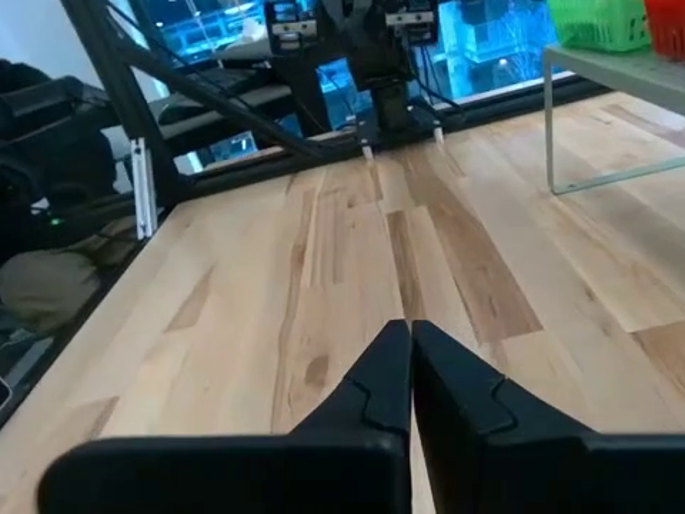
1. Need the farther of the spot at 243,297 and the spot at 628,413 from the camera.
The spot at 243,297
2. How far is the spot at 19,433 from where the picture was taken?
Around 35.4 centimetres
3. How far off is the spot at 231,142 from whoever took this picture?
Around 70.2 centimetres
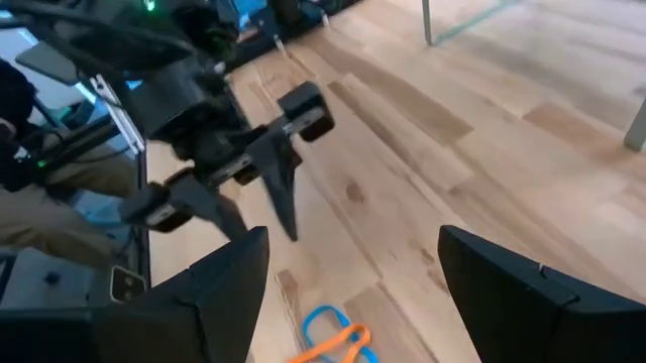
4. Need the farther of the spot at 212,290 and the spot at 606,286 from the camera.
The spot at 606,286
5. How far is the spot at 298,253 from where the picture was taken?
Around 33.3 centimetres
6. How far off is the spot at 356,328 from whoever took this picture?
Around 26.7 centimetres
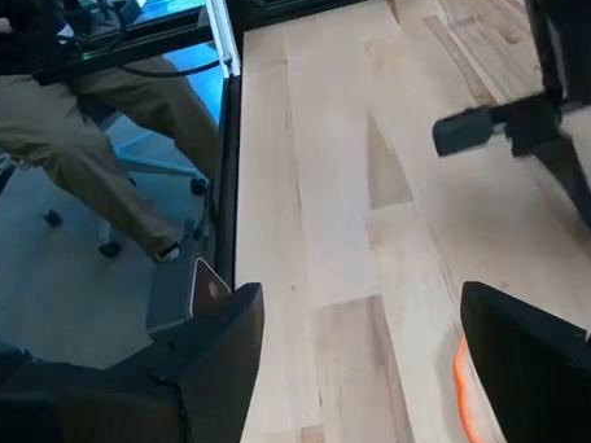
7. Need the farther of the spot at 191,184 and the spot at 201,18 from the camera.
The spot at 191,184
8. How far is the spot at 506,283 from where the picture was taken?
Around 23.6 centimetres
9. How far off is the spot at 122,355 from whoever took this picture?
Around 123.0 centimetres
